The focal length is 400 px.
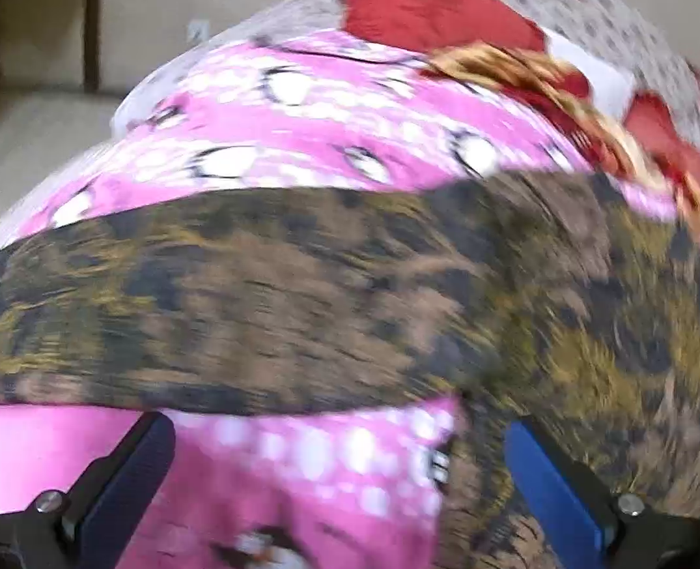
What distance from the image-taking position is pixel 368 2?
69.1cm

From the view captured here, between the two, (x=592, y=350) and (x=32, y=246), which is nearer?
(x=32, y=246)

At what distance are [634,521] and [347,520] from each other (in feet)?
0.421

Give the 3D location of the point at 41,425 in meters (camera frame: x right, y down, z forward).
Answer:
(-0.124, 0.055, 0.117)

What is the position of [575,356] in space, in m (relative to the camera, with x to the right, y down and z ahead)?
(0.163, 0.050, 0.251)

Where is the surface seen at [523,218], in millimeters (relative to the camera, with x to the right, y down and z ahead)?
(139, -54, 296)

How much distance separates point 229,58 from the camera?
34.2cm

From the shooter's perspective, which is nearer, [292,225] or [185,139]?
[292,225]

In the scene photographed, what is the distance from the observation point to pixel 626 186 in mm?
402

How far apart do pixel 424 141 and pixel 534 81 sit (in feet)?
0.699

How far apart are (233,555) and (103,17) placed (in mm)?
1778

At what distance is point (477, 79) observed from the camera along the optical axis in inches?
15.55

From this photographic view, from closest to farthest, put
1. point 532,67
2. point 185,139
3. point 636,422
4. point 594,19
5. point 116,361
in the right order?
point 116,361 → point 636,422 → point 185,139 → point 532,67 → point 594,19

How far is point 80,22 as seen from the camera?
3.498ft

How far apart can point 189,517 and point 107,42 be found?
1.762m

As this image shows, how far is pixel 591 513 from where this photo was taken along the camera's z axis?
0.060 metres

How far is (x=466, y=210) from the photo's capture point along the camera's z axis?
26.7 centimetres

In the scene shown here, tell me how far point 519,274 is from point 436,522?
19.0 centimetres

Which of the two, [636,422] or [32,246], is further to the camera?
[636,422]

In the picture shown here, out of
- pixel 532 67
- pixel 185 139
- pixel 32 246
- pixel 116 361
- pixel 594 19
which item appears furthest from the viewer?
pixel 594 19

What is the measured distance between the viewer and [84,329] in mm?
147

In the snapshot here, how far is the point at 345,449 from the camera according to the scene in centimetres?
17.3

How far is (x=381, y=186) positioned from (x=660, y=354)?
28.9 cm
